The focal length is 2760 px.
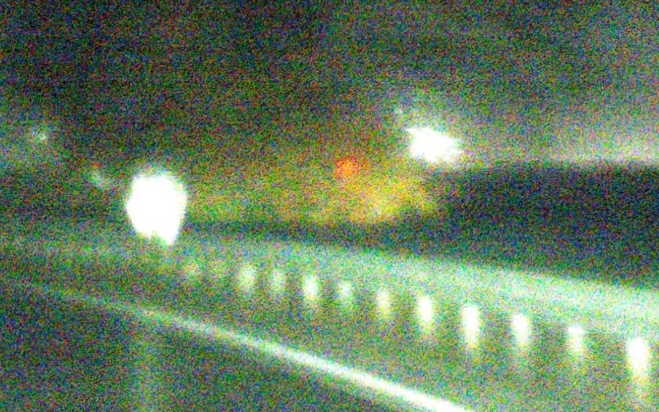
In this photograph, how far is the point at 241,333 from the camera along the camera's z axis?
78.4 feet

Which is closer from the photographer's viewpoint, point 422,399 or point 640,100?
point 422,399

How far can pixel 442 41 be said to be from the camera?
116 ft

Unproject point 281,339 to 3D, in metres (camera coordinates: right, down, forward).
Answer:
(-0.40, 1.08, 22.66)

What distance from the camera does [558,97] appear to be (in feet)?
106

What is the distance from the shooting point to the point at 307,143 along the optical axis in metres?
34.3

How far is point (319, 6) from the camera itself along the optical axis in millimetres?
37912

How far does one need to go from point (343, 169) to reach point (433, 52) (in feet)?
6.83

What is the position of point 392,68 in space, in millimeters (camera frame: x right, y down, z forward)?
(807, -1764, 35657)

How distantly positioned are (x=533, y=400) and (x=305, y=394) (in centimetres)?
147

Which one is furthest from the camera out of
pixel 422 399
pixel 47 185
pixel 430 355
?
pixel 47 185

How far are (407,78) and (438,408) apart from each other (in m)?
20.9

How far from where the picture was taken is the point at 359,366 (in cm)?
1984

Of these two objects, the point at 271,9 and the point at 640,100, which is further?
the point at 640,100

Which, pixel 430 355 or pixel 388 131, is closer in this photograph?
pixel 430 355

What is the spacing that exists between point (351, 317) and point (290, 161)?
10.4m

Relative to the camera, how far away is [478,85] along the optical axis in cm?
3511

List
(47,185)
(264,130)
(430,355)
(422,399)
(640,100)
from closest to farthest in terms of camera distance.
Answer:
(422,399), (430,355), (264,130), (640,100), (47,185)

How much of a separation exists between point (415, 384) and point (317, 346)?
3.39 metres

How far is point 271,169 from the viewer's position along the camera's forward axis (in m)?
34.1

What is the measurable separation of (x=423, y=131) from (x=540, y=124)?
174cm

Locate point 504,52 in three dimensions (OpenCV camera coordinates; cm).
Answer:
(220, -191, 3464)

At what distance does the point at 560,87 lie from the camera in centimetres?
3262
